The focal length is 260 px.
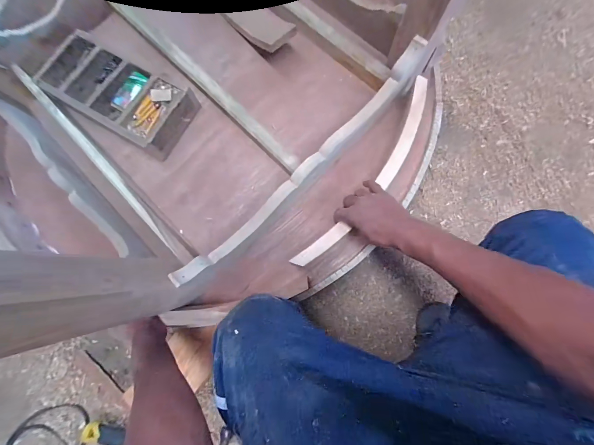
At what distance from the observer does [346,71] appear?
66.8 cm

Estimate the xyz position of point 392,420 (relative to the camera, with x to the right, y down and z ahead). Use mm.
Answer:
(117, 243, 315)

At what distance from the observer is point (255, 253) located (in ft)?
1.88

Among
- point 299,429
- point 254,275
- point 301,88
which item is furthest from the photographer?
point 301,88

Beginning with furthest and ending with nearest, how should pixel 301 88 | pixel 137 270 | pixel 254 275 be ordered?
pixel 301 88
pixel 254 275
pixel 137 270

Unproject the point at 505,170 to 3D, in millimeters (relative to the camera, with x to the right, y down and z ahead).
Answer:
(546, -136, 672)

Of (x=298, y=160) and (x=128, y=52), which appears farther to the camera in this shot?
(x=128, y=52)

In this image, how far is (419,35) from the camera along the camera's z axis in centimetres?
50.1

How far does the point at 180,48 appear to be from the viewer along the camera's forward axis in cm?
66.5

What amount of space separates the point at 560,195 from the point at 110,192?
1178mm

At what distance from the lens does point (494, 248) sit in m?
0.35

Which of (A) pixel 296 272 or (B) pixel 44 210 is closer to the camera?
(A) pixel 296 272

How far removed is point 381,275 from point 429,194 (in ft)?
0.84

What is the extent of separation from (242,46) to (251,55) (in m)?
0.04

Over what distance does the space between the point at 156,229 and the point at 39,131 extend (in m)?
0.42

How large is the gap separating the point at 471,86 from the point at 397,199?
0.42 meters

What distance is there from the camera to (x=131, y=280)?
404mm

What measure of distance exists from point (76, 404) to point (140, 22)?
1006 mm

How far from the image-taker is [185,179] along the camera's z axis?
0.65 meters

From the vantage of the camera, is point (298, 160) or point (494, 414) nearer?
point (494, 414)

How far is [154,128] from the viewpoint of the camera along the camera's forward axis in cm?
60.6

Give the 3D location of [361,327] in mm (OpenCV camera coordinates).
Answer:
(161, 261, 641)

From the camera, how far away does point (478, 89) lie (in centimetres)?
71.0
